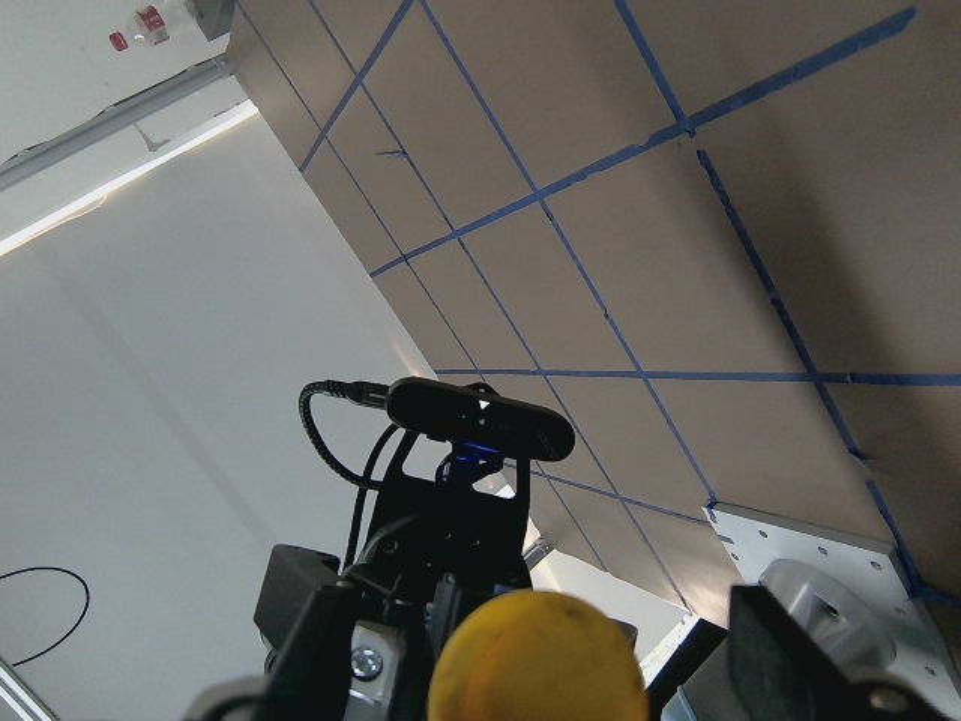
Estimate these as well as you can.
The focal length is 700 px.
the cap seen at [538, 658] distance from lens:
13 cm.
